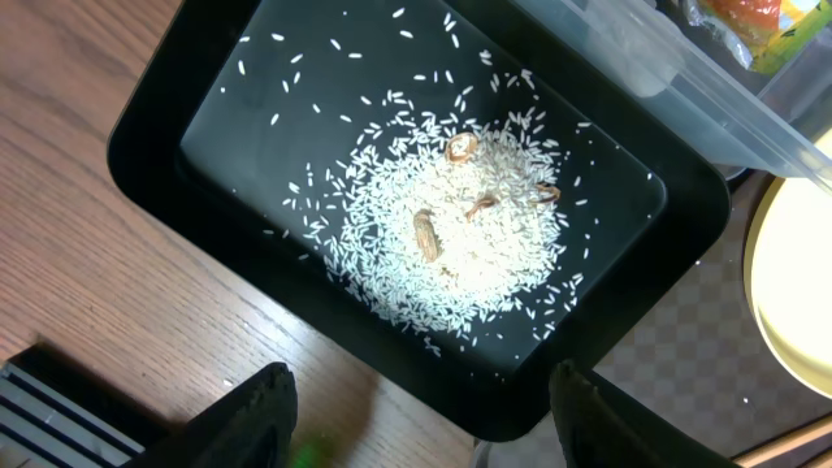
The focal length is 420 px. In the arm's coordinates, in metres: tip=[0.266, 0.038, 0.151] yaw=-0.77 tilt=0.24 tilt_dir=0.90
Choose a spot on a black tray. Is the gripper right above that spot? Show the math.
Black tray: pixel (203, 164)
Where the gripper would land: (424, 237)
Error right in the image ≈ -0.132 m
Error up in the image ≈ 0.040 m
Image right, in the arm's axes = (cos(yaw), sin(yaw)) = (cos(-0.77), sin(-0.77)) = (0.718, -0.696)
Image up, in the arm's axes = (-sin(yaw), cos(yaw)) = (0.696, 0.718)
Move = error right * image right + error up * image up = -0.132 * (0.718, -0.696) + 0.040 * (0.696, 0.718) = (-0.067, 0.121) m
Target = tip + move = (0.266, 0.038) + (-0.067, 0.121) = (0.199, 0.159) m
Length of the move = sqrt((-0.067)^2 + 0.121^2) = 0.138 m
Lined up (within 0.02 m)? 0.138 >= 0.02, so no
